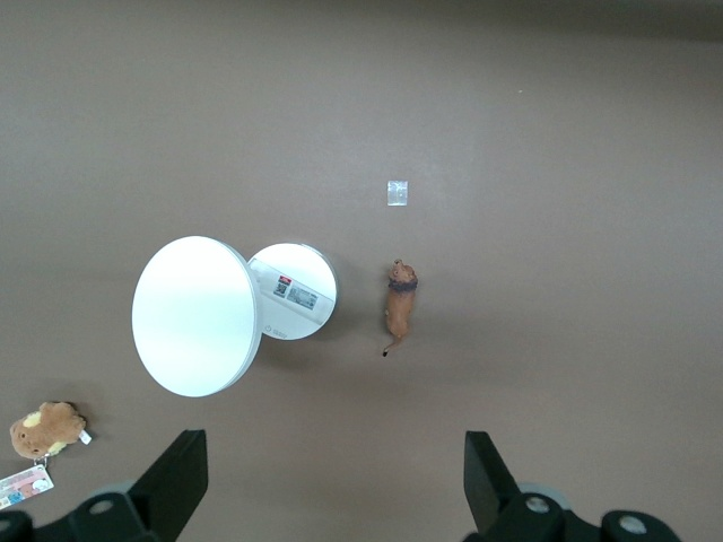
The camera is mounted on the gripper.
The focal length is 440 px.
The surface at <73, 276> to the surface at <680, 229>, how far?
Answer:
Close to 77.5 cm.
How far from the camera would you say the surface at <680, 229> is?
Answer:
54.8 cm from the camera.
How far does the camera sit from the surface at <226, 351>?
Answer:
That's 31.4 cm.
